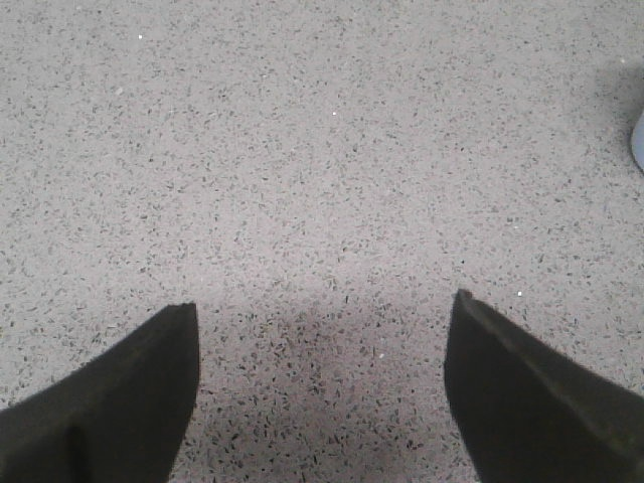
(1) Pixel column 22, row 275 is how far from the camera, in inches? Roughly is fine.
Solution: It's 10 in away.
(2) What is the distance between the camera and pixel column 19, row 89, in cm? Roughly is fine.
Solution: Looks like 30 cm.
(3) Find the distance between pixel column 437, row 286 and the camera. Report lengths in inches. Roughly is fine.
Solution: Maybe 10 in.
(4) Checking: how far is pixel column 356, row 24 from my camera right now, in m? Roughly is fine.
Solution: Estimated at 0.33 m.
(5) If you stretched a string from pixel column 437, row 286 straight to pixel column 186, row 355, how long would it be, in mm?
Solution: ~170 mm
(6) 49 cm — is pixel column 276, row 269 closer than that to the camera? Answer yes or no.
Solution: Yes
